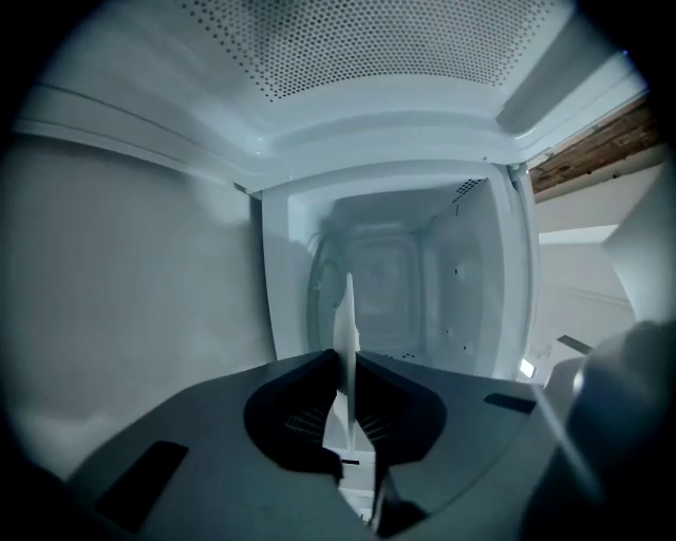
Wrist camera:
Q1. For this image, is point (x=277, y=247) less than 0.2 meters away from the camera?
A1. yes

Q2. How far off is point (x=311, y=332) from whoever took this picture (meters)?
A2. 0.15 meters

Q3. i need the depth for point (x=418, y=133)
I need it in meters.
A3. 0.07 meters

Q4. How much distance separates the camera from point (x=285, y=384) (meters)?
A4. 0.06 meters

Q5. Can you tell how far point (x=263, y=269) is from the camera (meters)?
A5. 0.14 meters

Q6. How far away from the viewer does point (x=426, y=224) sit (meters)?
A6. 0.28 meters

